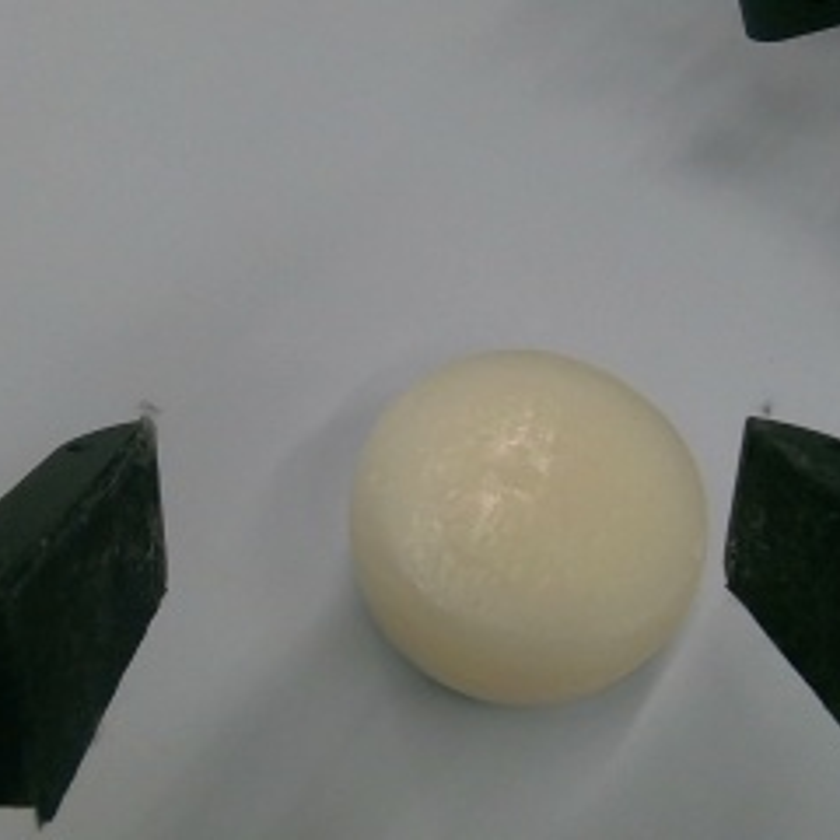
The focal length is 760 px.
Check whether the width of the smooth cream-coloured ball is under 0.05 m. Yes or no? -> no
